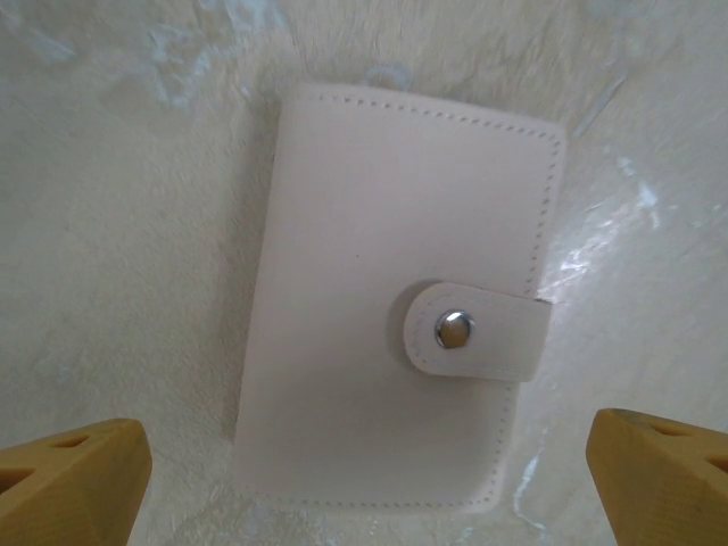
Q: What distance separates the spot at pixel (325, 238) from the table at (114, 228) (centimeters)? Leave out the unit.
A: 6.4
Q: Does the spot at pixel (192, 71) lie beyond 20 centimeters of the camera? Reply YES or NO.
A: NO.
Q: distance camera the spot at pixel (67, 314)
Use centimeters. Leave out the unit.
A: 12.5
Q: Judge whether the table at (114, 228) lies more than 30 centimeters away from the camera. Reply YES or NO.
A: NO.
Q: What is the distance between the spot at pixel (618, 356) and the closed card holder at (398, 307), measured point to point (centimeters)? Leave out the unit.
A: 8.6
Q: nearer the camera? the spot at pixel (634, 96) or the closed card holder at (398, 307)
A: closed card holder at (398, 307)
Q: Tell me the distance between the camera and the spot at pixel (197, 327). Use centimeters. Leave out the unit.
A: 12.9
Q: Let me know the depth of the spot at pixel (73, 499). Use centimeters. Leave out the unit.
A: 7.2
